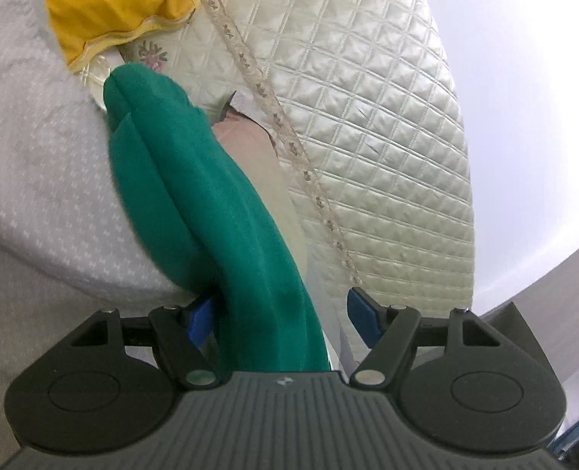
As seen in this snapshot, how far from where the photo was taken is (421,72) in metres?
0.383

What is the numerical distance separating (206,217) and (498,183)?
2.705ft

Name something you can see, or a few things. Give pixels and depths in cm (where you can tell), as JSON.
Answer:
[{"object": "yellow pillow", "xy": [114, 20]}, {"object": "grey bedcover", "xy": [38, 157]}, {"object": "cream quilted headboard", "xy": [363, 119], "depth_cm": 41.7}, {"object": "green garment", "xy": [195, 185]}]

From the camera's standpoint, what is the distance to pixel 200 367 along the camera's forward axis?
65 millimetres

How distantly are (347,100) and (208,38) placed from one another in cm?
23.4

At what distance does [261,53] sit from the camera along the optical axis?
35.1 centimetres

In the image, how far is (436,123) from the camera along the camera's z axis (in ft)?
1.427

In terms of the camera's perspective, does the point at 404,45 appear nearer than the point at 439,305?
Yes

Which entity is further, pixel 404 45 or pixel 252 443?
pixel 404 45

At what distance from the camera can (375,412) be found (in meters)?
0.050

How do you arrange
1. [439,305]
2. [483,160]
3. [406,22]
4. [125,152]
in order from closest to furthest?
[125,152]
[406,22]
[483,160]
[439,305]

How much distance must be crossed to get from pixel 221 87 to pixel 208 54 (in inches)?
2.26

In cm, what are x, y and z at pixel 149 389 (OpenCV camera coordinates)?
(-3.2, 3.6, 5.3)

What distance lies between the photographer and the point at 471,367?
0.055 metres

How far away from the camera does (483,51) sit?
1.431 feet

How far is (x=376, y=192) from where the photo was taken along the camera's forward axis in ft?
1.625

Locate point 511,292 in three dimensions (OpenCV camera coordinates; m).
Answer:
(0.974, 0.262, 0.957)

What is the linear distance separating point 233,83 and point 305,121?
0.410ft
